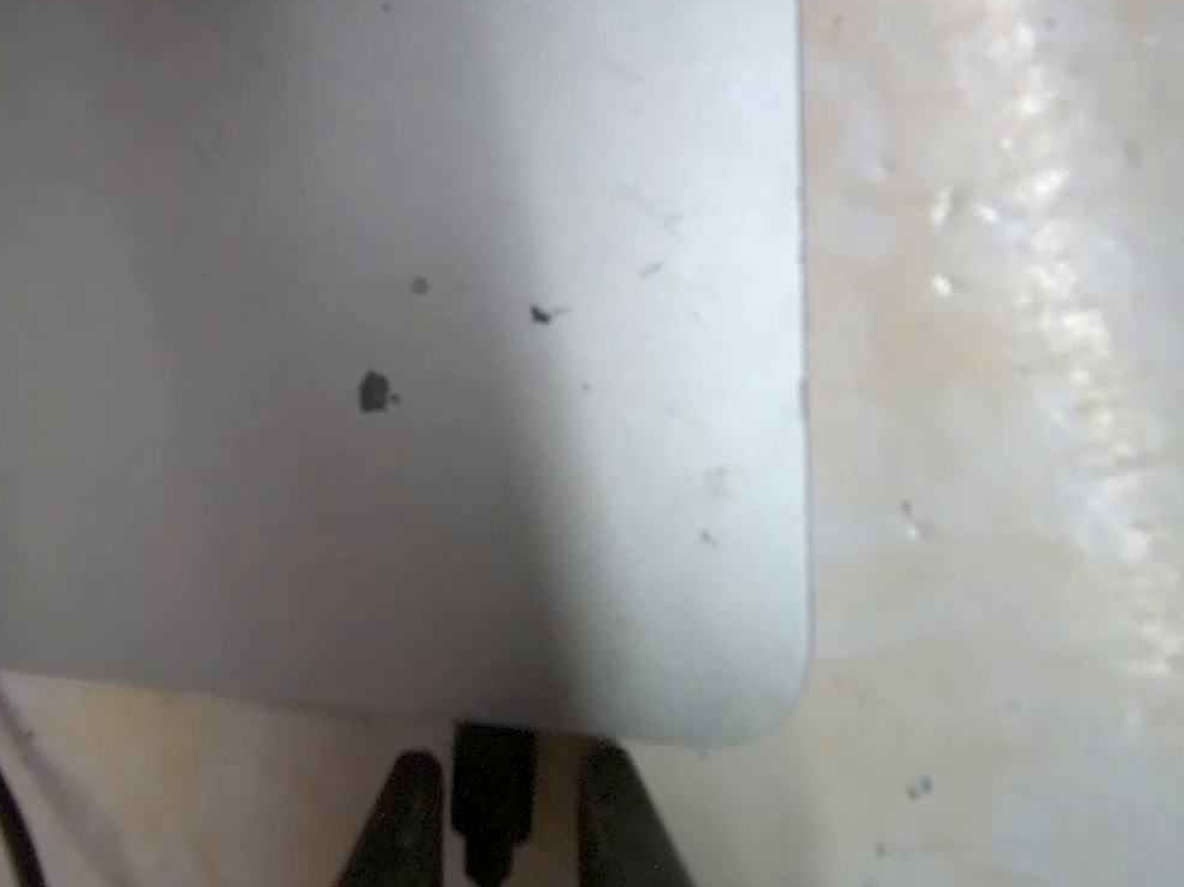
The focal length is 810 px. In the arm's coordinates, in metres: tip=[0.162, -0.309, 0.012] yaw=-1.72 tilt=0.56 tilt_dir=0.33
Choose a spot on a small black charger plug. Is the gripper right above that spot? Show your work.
Small black charger plug: at (494, 789)
Where the gripper would land: (500, 790)
Gap right in the picture ≈ 0.000 m
Gap up in the picture ≈ 0.001 m
Picture right, in the arm's axes = (cos(yaw), sin(yaw)) = (cos(-1.72), sin(-1.72)) = (-0.149, -0.989)
Picture up, in the arm's axes = (-sin(yaw), cos(yaw)) = (0.989, -0.149)
Move = gap right * picture right + gap up * picture up = 0.000 * (-0.149, -0.989) + 0.001 * (0.989, -0.149) = (0.001, 0.000) m
Goal = tip + move = (0.162, -0.309) + (0.001, 0.000) = (0.163, -0.309) m
Length of the move = sqrt(0.001^2 + 0.000^2) = 0.001 m
Lined up (within 0.02 m)? 0.001 < 0.02, so yes
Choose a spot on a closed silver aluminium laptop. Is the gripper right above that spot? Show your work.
Closed silver aluminium laptop: at (148, 245)
Where the gripper would land: (500, 790)
Gap right in the picture ≈ -0.038 m
Gap up in the picture ≈ 0.061 m
Picture right, in the arm's axes = (cos(yaw), sin(yaw)) = (cos(-1.72), sin(-1.72)) = (-0.149, -0.989)
Picture up, in the arm's axes = (-sin(yaw), cos(yaw)) = (0.989, -0.149)
Move = gap right * picture right + gap up * picture up = -0.038 * (-0.149, -0.989) + 0.061 * (0.989, -0.149) = (0.066, 0.028) m
Goal = tip + move = (0.162, -0.309) + (0.066, 0.028) = (0.228, -0.281) m
Length of the move = sqrt(0.066^2 + 0.028^2) = 0.072 m
Lined up (within 0.02 m)? 0.072 >= 0.02, so no
